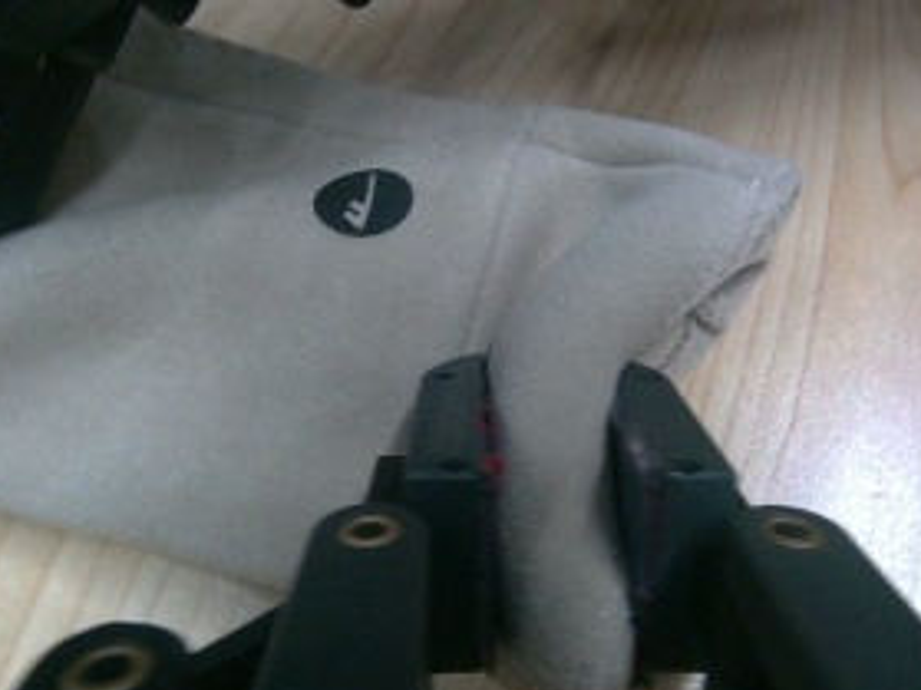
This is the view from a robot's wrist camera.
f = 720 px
Depth estimate for the garment, please. A rough figure will do. Write numbers in words.
Eleven centimetres.
How far is the round dark logo from me, looking through this camera? A rough figure will do. Write numbers in words.
Thirteen centimetres.
